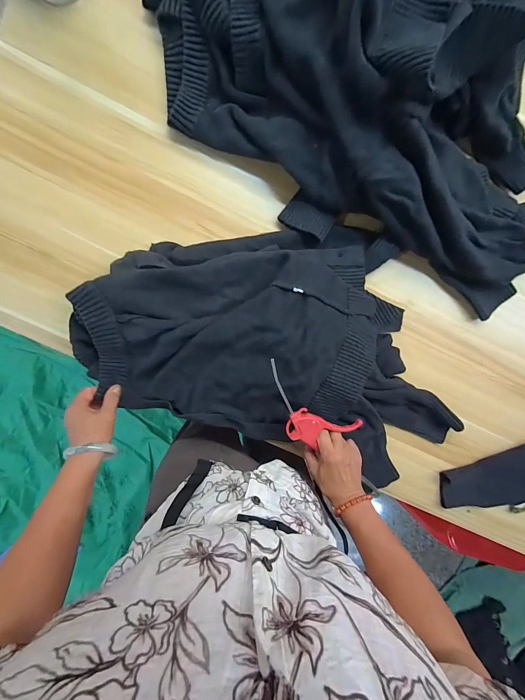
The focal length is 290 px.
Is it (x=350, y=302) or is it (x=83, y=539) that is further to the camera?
(x=83, y=539)

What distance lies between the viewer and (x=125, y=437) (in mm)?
1237

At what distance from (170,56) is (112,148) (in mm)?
157

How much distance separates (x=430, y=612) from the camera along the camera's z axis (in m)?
0.347

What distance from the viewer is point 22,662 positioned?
0.165 m

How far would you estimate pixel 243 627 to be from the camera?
7.54 inches

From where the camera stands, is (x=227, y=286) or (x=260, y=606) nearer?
(x=260, y=606)

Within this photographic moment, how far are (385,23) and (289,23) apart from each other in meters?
0.114

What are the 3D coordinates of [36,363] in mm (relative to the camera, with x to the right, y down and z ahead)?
(-914, 56, 1176)

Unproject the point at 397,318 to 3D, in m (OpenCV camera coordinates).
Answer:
(0.241, -0.055, 0.522)

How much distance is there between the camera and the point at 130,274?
450 millimetres

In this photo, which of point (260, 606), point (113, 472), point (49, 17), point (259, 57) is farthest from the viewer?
point (113, 472)

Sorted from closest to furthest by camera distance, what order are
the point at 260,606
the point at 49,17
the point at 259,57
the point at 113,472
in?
1. the point at 260,606
2. the point at 259,57
3. the point at 49,17
4. the point at 113,472

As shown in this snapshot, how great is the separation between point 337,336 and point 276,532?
287 millimetres

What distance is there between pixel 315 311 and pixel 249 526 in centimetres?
30.0

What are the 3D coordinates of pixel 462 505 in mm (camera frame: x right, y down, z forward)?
(393, 307, 554)

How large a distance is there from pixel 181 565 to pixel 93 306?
1.253 ft

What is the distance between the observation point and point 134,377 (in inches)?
19.40

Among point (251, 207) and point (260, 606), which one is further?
point (251, 207)

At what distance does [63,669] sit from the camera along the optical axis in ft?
0.510

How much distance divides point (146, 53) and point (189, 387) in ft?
1.738

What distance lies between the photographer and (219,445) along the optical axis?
2.006 ft

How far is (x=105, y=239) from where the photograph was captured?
0.512m
